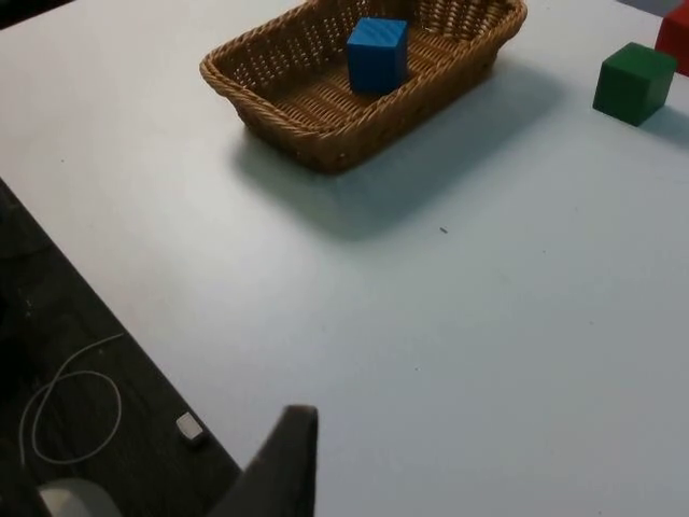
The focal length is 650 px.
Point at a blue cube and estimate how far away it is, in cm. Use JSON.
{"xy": [377, 45], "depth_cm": 62.7}
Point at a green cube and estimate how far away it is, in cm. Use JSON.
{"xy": [635, 80], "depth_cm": 59.1}
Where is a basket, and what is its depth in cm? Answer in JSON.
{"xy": [283, 75], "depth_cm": 69.1}
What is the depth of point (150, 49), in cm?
78.5
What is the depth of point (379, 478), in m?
0.405
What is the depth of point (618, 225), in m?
0.536
